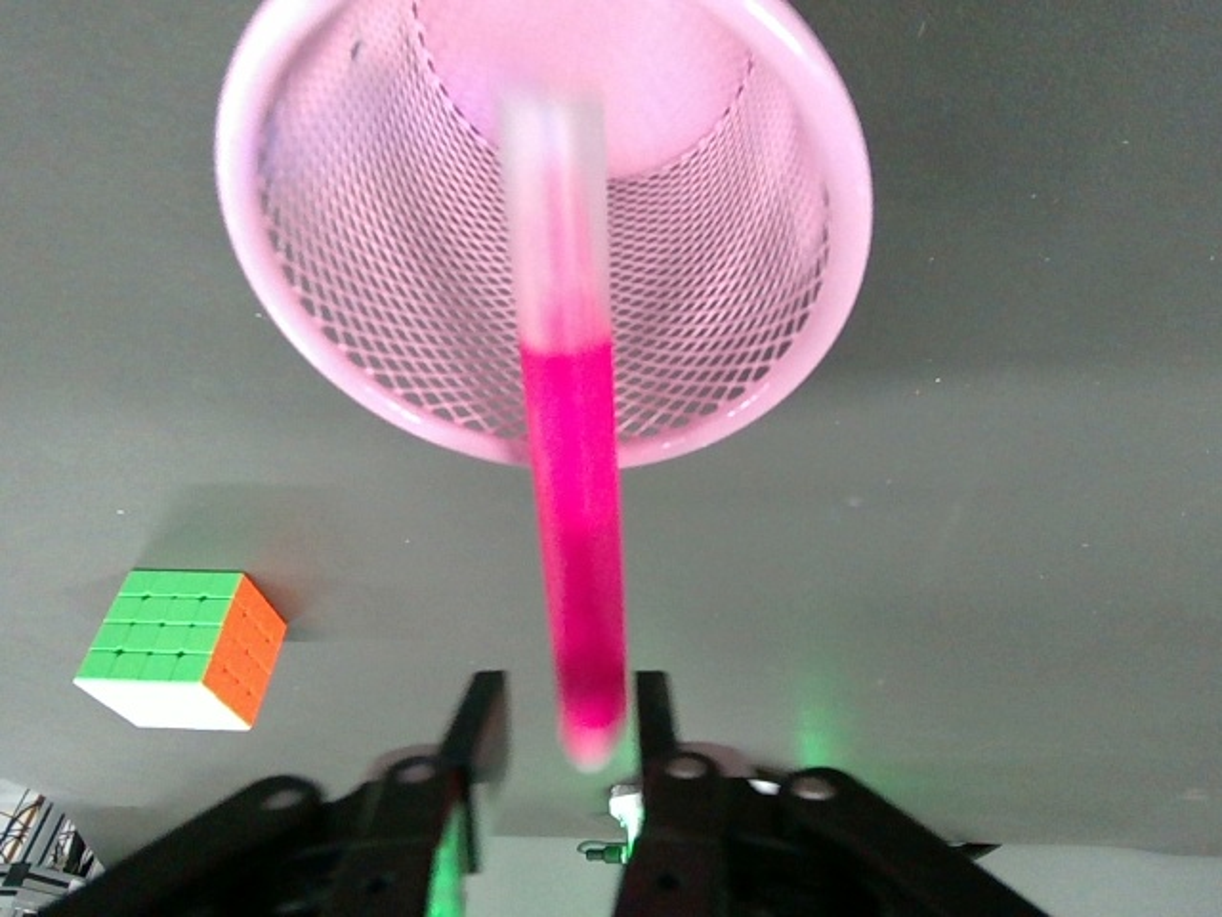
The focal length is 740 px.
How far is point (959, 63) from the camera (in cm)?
17.2
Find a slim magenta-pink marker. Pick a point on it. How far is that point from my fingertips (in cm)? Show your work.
Where the fingertips would meet: pixel (570, 746), depth ≈ 16.4 cm
Slim magenta-pink marker: pixel (575, 503), depth ≈ 11.4 cm
Ahead = object depth - fingertip depth = 11.4 - 16.4 = -5.0 cm
Right of the fingertips ≈ 0.4 cm
Down from the fingertips ≈ -5.7 cm
Distance = √(ahead² + right² + down²) = √((-5.0)² + 0.4² + (-5.7)²) = 7.6 cm
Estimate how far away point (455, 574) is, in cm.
36.0
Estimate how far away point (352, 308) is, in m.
0.127
